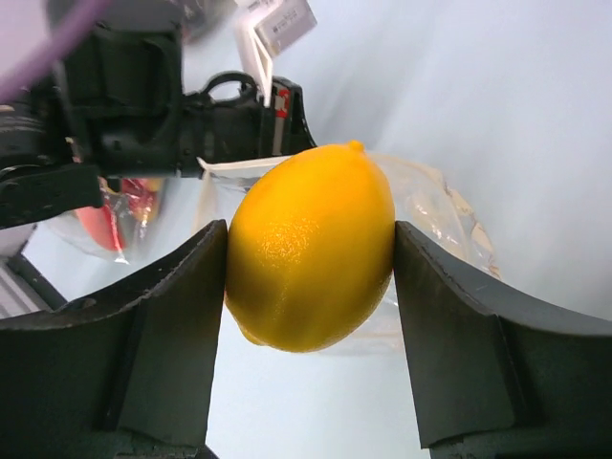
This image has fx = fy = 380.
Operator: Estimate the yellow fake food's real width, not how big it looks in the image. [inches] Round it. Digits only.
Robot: 2
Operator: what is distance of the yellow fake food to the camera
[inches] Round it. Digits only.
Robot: 5
